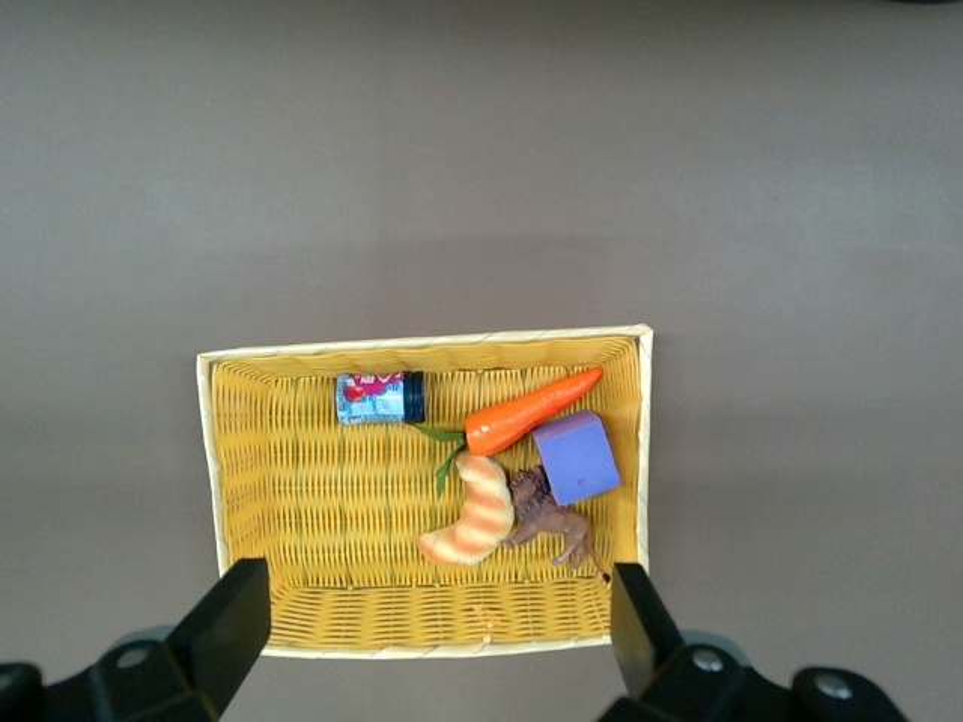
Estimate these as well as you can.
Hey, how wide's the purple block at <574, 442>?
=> 5.9 centimetres
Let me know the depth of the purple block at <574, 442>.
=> 51.9 centimetres
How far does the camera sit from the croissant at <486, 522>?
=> 54.0 centimetres
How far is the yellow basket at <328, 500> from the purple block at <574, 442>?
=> 24.6 centimetres
